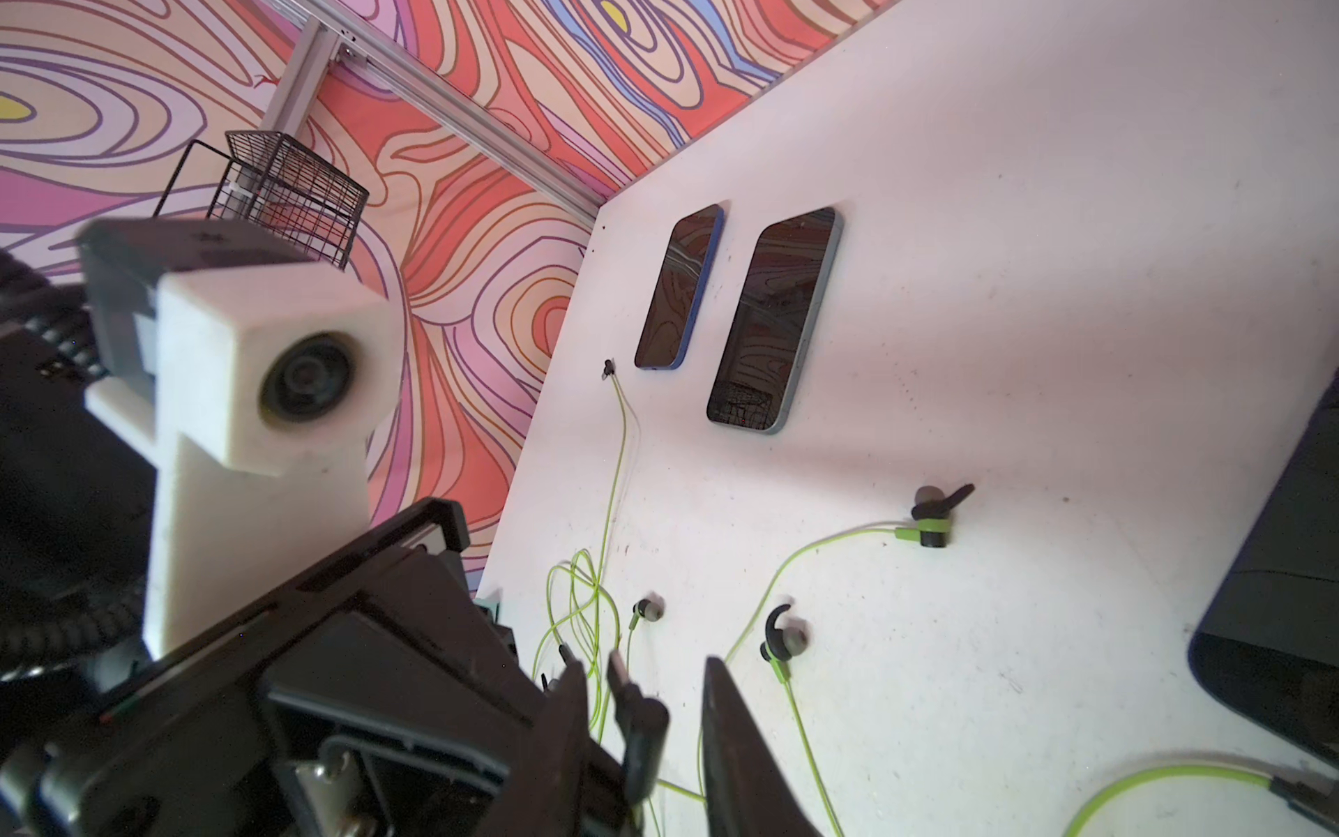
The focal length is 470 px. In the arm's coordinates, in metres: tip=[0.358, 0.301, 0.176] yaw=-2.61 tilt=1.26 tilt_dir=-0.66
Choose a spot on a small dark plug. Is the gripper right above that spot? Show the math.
Small dark plug: pixel (638, 714)
Going straight down, the gripper lands at: (973, 732)
Error right in the image ~ -0.002 m
Error up in the image ~ -0.005 m (as if seen from straight overhead; perspective puts the point's pixel above the landing spot)
Image right, in the arm's axes = (cos(yaw), sin(yaw)) = (cos(-2.61), sin(-2.61)) = (-0.862, -0.507)
Image up, in the arm's axes = (-sin(yaw), cos(yaw)) = (0.507, -0.862)
Move = error right * image right + error up * image up = -0.002 * (-0.862, -0.507) + (-0.005) * (0.507, -0.862) = (-0.001, 0.005) m
Target = tip + move = (0.358, 0.301) + (-0.001, 0.005) = (0.357, 0.306) m
Distance to move = sqrt((-0.001)**2 + 0.005**2) = 0.005 m
Lined up (within 0.02 m)? 0.005 < 0.02, so yes
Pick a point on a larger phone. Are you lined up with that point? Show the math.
Larger phone: pixel (776, 319)
Going straight down, the gripper lands at: (973, 732)
Error right in the image ~ -0.037 m
Error up in the image ~ 0.229 m
Image right, in the arm's axes = (cos(yaw), sin(yaw)) = (cos(-2.61), sin(-2.61)) = (-0.862, -0.507)
Image up, in the arm's axes = (-sin(yaw), cos(yaw)) = (0.507, -0.862)
Move = error right * image right + error up * image up = -0.037 * (-0.862, -0.507) + 0.229 * (0.507, -0.862) = (0.148, -0.179) m
Target = tip + move = (0.358, 0.301) + (0.148, -0.179) = (0.506, 0.122) m
Distance to move = sqrt(0.148**2 + (-0.179)**2) = 0.232 m
Lined up (within 0.02 m)? 0.232 >= 0.02, so no
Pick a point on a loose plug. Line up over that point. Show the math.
Loose plug: pixel (610, 370)
Going straight down, the gripper lands at: (973, 732)
Error right in the image ~ -0.243 m
Error up in the image ~ 0.324 m
Image right, in the arm's axes = (cos(yaw), sin(yaw)) = (cos(-2.61), sin(-2.61)) = (-0.862, -0.507)
Image up, in the arm's axes = (-sin(yaw), cos(yaw)) = (0.507, -0.862)
Move = error right * image right + error up * image up = -0.243 * (-0.862, -0.507) + 0.324 * (0.507, -0.862) = (0.374, -0.156) m
Target = tip + move = (0.358, 0.301) + (0.374, -0.156) = (0.732, 0.145) m
Distance to move = sqrt(0.374**2 + (-0.156)**2) = 0.405 m
Already lined up (within 0.02 m)? 0.405 >= 0.02, so no
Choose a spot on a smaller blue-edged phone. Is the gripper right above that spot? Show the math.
Smaller blue-edged phone: pixel (681, 286)
Going straight down, the gripper lands at: (973, 732)
Error right in the image ~ -0.124 m
Error up in the image ~ 0.338 m
Image right, in the arm's axes = (cos(yaw), sin(yaw)) = (cos(-2.61), sin(-2.61)) = (-0.862, -0.507)
Image up, in the arm's axes = (-sin(yaw), cos(yaw)) = (0.507, -0.862)
Move = error right * image right + error up * image up = -0.124 * (-0.862, -0.507) + 0.338 * (0.507, -0.862) = (0.278, -0.228) m
Target = tip + move = (0.358, 0.301) + (0.278, -0.228) = (0.636, 0.073) m
Distance to move = sqrt(0.278**2 + (-0.228)**2) = 0.360 m
Lined up (within 0.02 m)? 0.360 >= 0.02, so no
